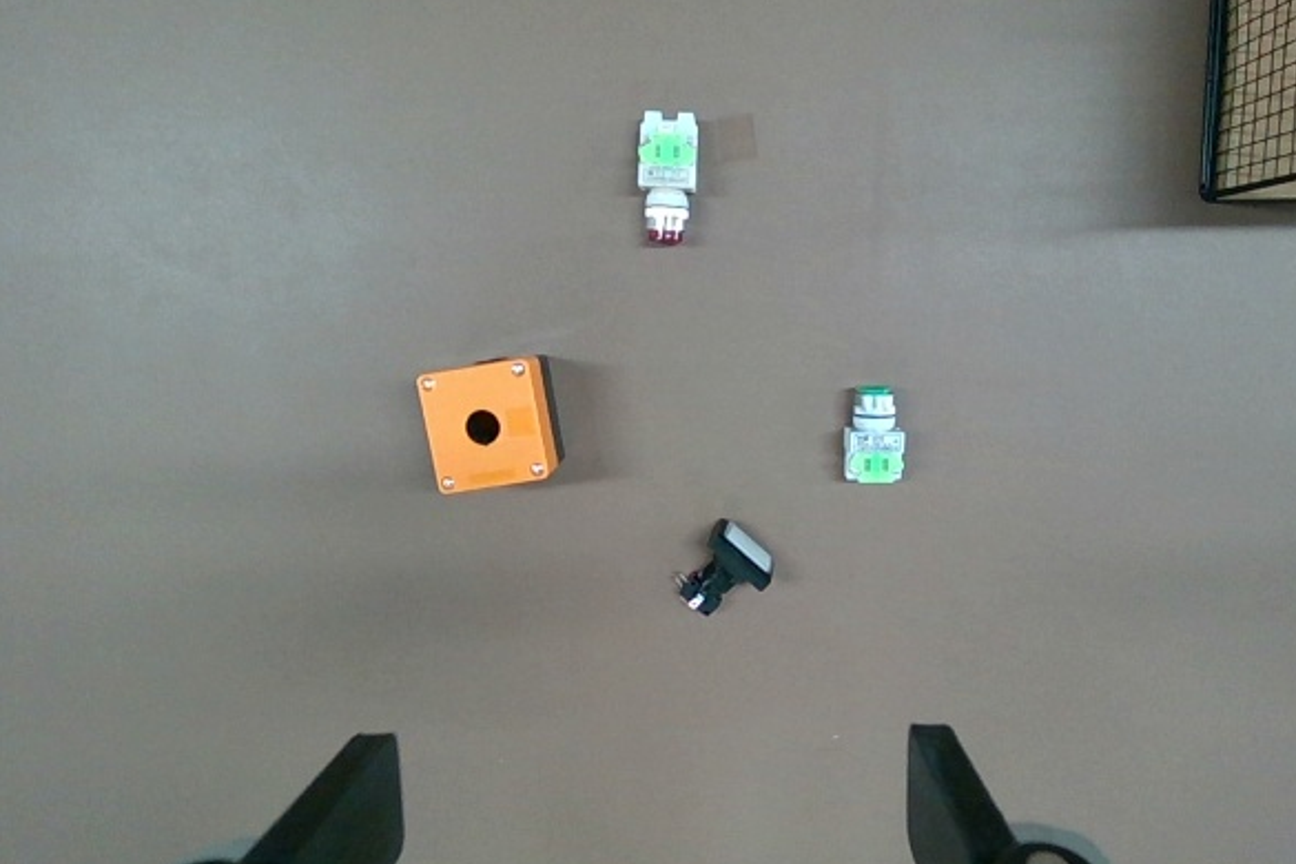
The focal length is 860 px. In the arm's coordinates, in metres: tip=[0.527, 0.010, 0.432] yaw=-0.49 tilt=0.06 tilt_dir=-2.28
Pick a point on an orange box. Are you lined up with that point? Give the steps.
Orange box: at (492, 419)
Spot straight below the gripper: (707, 420)
Error right in the image ≈ -0.133 m
Error up in the image ≈ 0.012 m
Image right, in the arm's axes = (cos(yaw), sin(yaw)) = (cos(-0.49), sin(-0.49)) = (0.882, -0.471)
Image up, in the arm's axes = (-sin(yaw), cos(yaw)) = (0.471, 0.882)
Move = error right × image right + error up × image up = -0.133 × (0.882, -0.471) + 0.012 × (0.471, 0.882) = (-0.112, 0.073) m
Target = tip + move = (0.527, 0.010) + (-0.112, 0.073) = (0.415, 0.083) m
Distance to move = √((-0.112)² + 0.073²) = 0.134 m
Lined up (within 0.02 m)? 0.134 ≥ 0.02, so no
